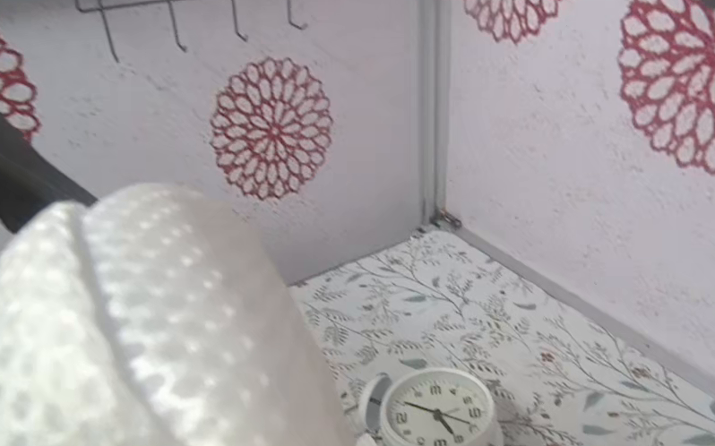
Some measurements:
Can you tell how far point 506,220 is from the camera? 84.9 cm.
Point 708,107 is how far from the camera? 58.0 cm.
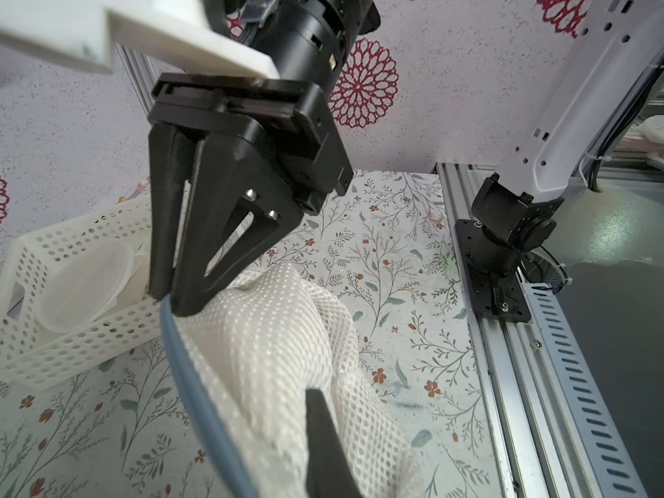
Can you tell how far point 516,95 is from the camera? 60.6 cm.
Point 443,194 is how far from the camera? 63.4 cm.
